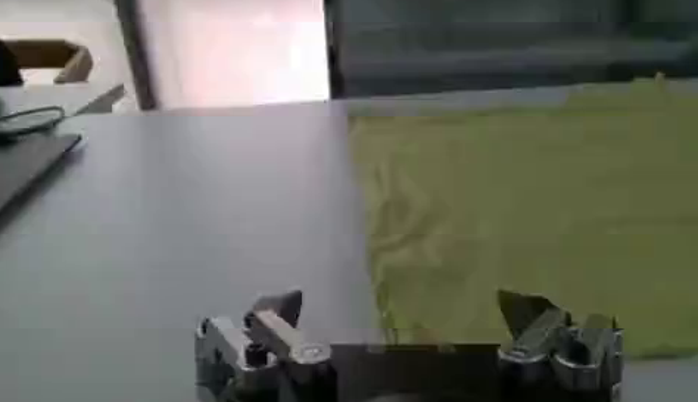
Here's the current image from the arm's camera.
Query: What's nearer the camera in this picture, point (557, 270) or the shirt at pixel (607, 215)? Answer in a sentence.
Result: Checking point (557, 270) against the shirt at pixel (607, 215), the one with less depth is point (557, 270).
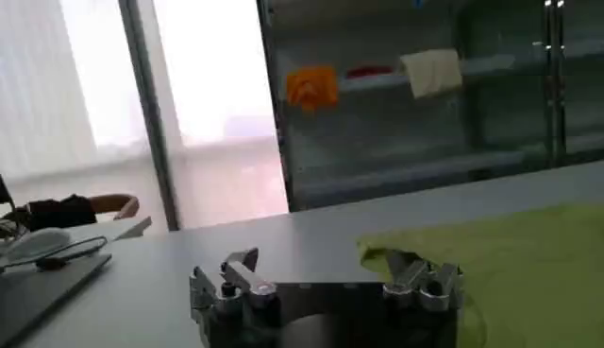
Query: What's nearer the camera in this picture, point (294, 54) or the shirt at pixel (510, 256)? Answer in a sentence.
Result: Checking point (294, 54) against the shirt at pixel (510, 256), the one with less depth is the shirt at pixel (510, 256).
